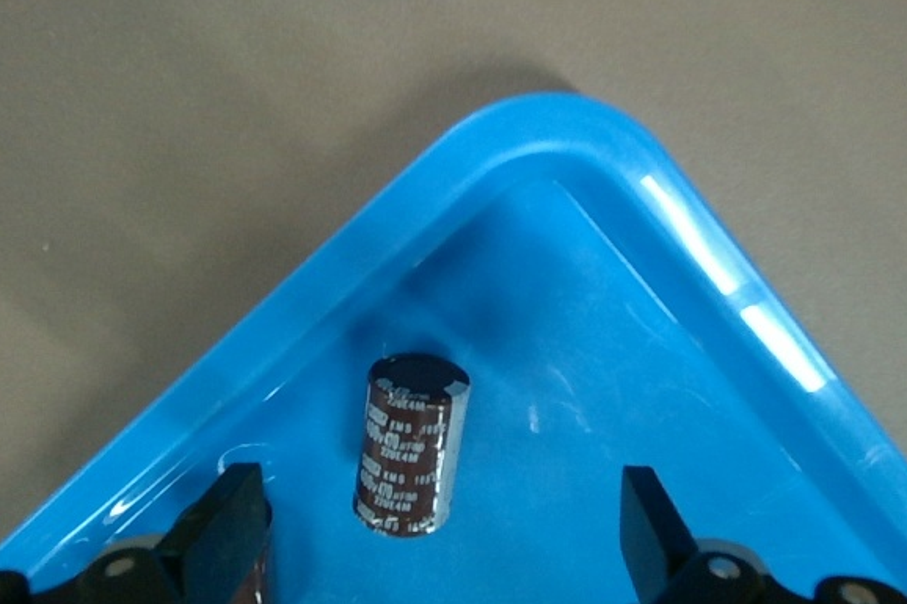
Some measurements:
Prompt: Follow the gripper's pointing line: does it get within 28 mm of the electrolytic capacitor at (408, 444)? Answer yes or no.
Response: yes

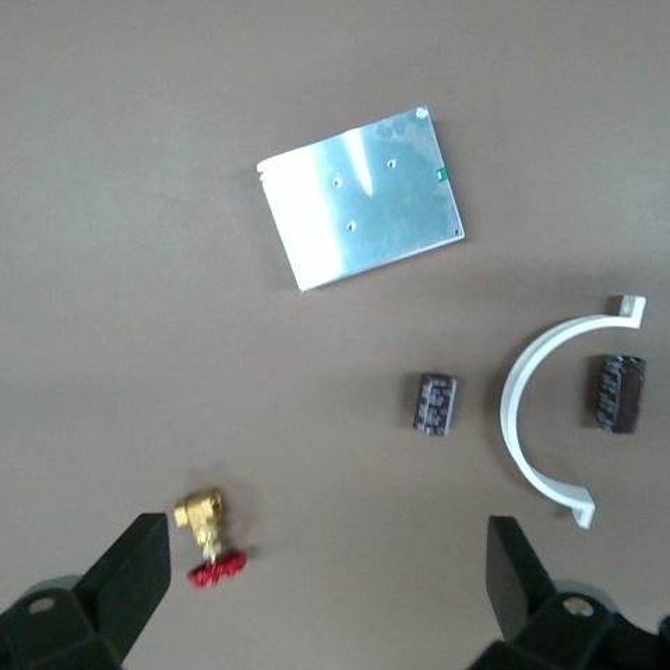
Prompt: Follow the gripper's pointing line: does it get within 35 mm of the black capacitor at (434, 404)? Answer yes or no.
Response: no

